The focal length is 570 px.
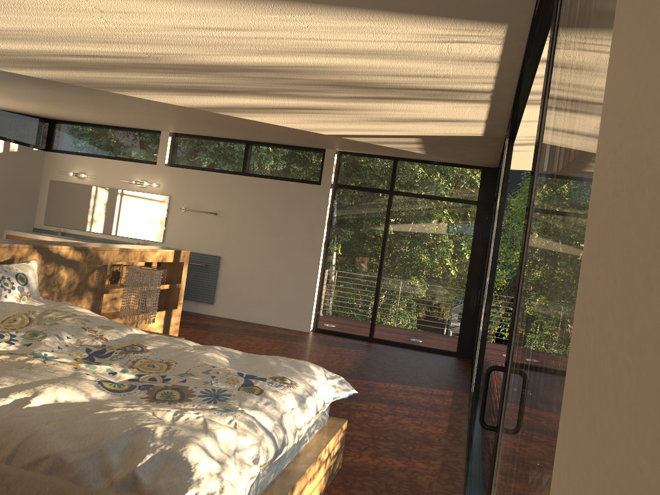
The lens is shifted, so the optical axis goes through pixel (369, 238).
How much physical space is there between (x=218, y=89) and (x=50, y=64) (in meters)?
1.00

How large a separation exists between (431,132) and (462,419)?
255cm

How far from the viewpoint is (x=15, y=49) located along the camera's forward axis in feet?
10.2

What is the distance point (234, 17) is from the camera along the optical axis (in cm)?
275

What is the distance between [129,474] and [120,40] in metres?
2.30

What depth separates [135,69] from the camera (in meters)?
3.48

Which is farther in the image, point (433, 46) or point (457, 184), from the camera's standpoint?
point (457, 184)

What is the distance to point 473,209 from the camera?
739 centimetres

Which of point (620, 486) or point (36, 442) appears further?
point (36, 442)

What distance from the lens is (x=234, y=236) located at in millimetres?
7874

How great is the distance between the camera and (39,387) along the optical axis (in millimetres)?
1968

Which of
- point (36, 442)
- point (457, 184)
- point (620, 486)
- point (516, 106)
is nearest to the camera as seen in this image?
point (620, 486)

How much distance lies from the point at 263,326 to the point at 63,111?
3520 mm

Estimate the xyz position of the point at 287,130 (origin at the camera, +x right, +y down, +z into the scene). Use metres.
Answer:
(-0.78, -1.03, 5.39)

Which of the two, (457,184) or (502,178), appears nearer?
(502,178)

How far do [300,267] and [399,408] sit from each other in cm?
347

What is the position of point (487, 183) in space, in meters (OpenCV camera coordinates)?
(1.52, -0.72, 7.36)

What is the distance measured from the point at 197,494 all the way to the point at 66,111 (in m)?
6.15

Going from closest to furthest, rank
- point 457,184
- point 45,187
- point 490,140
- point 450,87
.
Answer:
point 450,87 < point 490,140 < point 457,184 < point 45,187

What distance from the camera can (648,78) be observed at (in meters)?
0.33

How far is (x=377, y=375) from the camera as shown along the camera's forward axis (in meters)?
5.65

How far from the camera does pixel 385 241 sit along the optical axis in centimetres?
758

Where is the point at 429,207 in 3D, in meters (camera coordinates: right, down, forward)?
(0.79, -0.42, 7.50)
